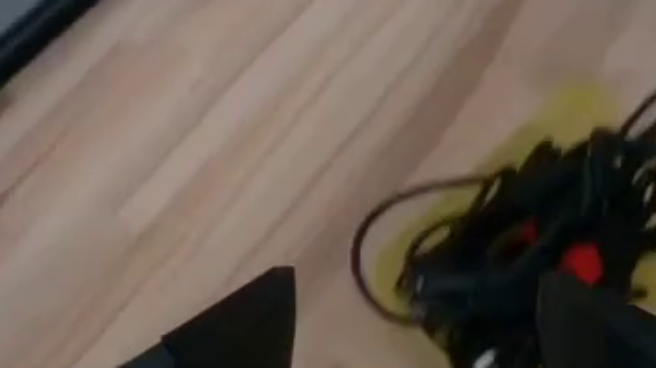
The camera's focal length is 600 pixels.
Q1. What distance is the point at 155,41 from the camera at? Tell me briefly.
A1. Along the camera's viewing axis, the point at 155,41 is 0.455 m out.

Q2. Can you tell how far the point at 73,69 is from the camera? Tell me briefly.
A2. The distance between the lens and the point at 73,69 is 0.446 m.

Q3. Now find how far the point at 155,41 is from the point at 398,201. Tell me briefly.
A3. The distance from the point at 398,201 to the point at 155,41 is 0.217 m.

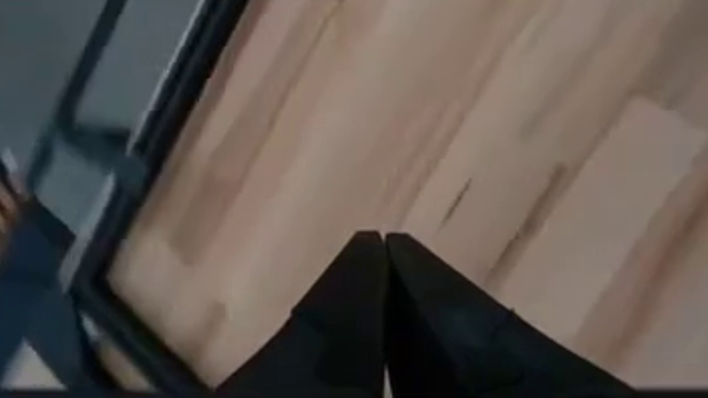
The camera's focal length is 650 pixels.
Q4. What distance is the point at 133,105 from the camera at? Tell me briefly.
A4. Along the camera's viewing axis, the point at 133,105 is 1.638 m out.

Q5. Can you tell how far the point at 350,77 is from the camera? Tell me briefly.
A5. The distance between the lens and the point at 350,77 is 0.417 m.

Q6. Now find how far the point at 43,218 is from the point at 350,77. Tell me briefly.
A6. The distance from the point at 350,77 to the point at 43,218 is 1.618 m.

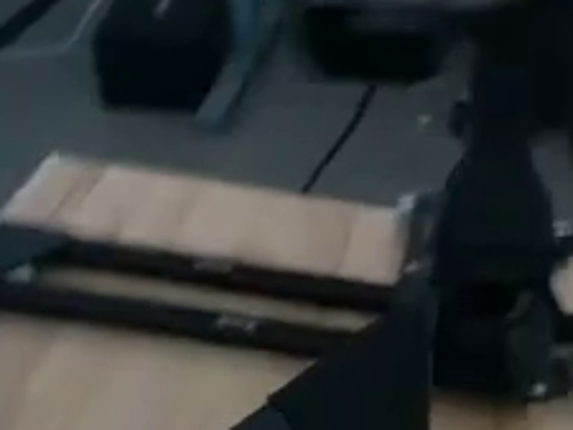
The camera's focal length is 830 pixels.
Q7. What distance is the point at 485,291 from the camera at? Tell me briefly.
A7. Along the camera's viewing axis, the point at 485,291 is 0.603 m out.

Q8. Can you tell how far the point at 332,176 is from the camera? Tell me briefly.
A8. The distance between the lens and the point at 332,176 is 2.332 m.

Q9. Now find how far the point at 332,367 is from the point at 485,291. Tell me briefly.
A9. The distance from the point at 485,291 to the point at 332,367 is 0.539 m.

